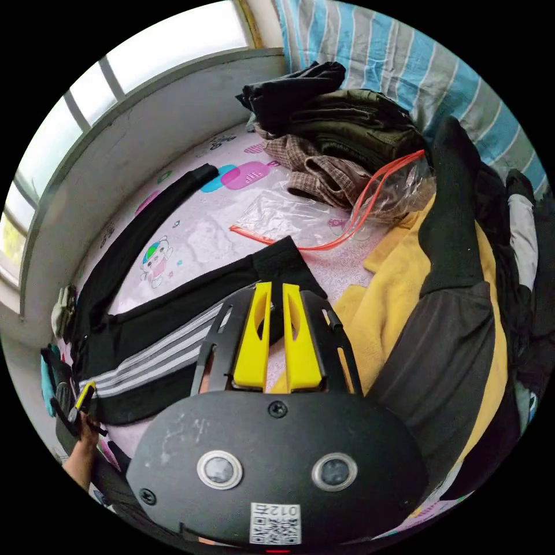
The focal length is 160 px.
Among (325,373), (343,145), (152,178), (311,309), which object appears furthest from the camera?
(152,178)

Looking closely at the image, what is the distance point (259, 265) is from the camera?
0.810 ft

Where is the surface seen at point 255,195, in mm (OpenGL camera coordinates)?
(-52, 198, -338)

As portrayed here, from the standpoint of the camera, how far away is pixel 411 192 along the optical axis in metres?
0.20

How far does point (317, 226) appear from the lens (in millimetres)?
274

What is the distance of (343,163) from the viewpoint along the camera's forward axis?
0.22 m

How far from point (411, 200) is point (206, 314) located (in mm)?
403

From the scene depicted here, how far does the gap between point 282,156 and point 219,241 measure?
264 mm

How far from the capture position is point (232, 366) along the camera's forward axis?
6.2 cm

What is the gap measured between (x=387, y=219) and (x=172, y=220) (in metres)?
0.51

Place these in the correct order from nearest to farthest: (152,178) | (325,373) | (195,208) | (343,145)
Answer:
1. (325,373)
2. (343,145)
3. (195,208)
4. (152,178)

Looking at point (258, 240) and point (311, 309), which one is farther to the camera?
point (258, 240)

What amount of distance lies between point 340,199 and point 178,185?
505mm

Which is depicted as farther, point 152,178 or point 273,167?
point 152,178

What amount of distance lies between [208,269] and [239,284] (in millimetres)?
81

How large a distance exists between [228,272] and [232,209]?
16.7 centimetres

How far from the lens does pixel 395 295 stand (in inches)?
6.27

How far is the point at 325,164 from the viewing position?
214mm

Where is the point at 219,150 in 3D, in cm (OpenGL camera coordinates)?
(-24.6, 54.7, -51.5)

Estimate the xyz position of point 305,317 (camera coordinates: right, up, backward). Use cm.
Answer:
(1.5, -1.9, -8.8)

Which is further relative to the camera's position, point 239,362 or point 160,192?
point 160,192

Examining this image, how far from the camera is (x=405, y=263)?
0.581ft

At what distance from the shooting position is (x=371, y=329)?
0.475 feet
